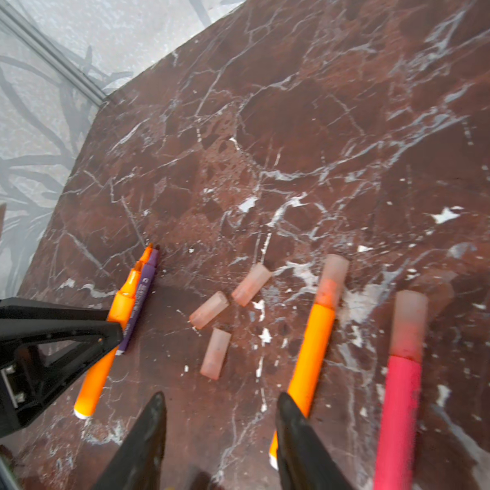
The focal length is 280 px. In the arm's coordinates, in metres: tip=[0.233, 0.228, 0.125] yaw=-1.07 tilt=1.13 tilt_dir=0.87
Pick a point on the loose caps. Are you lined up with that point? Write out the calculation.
Loose caps: pixel (216, 352)
Going straight down, the gripper lands at: (325, 412)
Offset right in the picture ≈ -0.076 m
Offset up in the picture ≈ 0.042 m
Picture right, in the arm's axes = (cos(yaw), sin(yaw)) = (cos(-1.07), sin(-1.07)) = (0.480, -0.877)
Picture up, in the arm's axes = (-sin(yaw), cos(yaw)) = (0.877, 0.480)
Move = offset right * picture right + offset up * picture up = -0.076 * (0.480, -0.877) + 0.042 * (0.877, 0.480) = (0.000, 0.087) m
Target = tip + move = (0.233, 0.228) + (0.000, 0.087) = (0.233, 0.315) m
Distance to move = sqrt(0.000^2 + 0.087^2) = 0.087 m
Lined up (within 0.02 m)? 0.087 >= 0.02, so no
